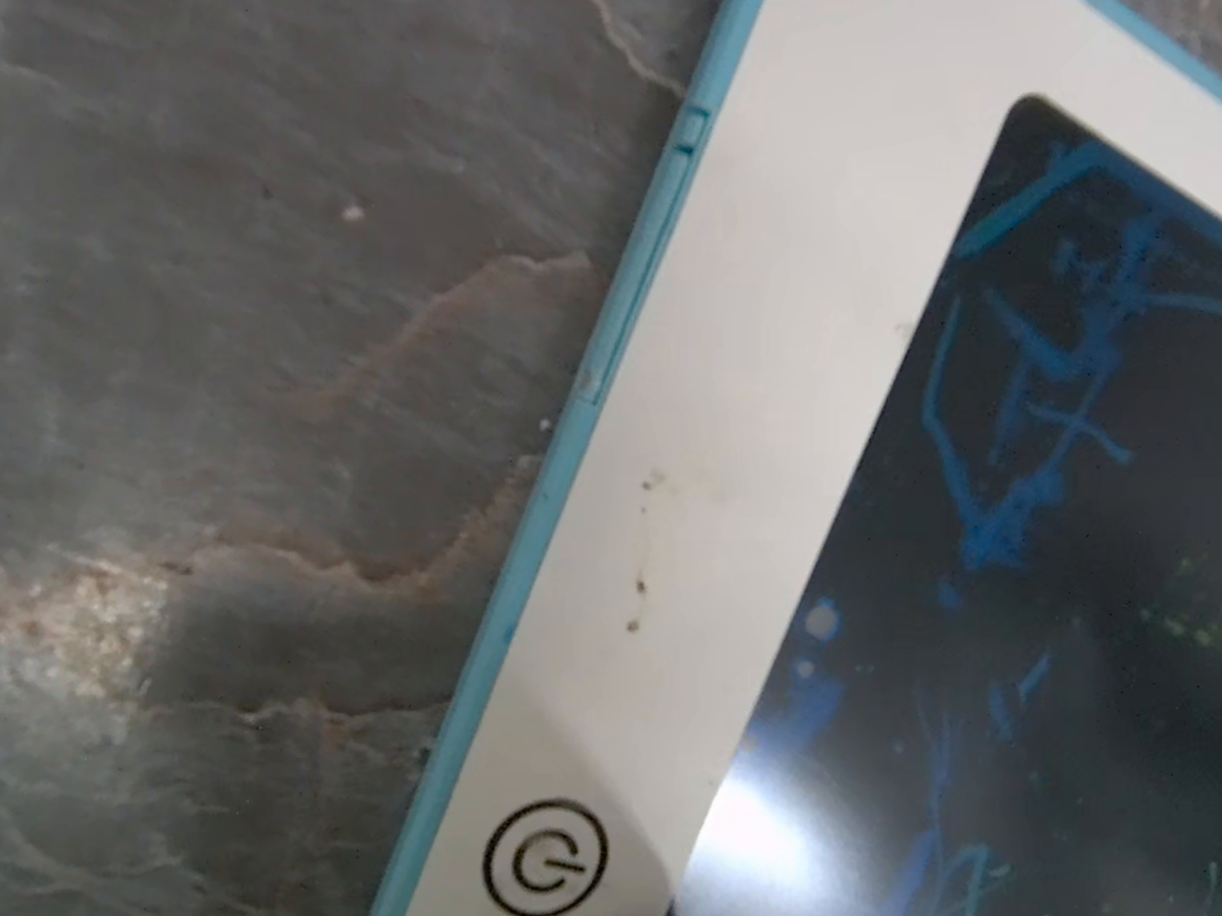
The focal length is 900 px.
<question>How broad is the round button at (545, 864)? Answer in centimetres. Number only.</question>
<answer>1.3</answer>
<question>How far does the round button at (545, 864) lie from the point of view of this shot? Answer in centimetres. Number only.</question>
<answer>9.1</answer>
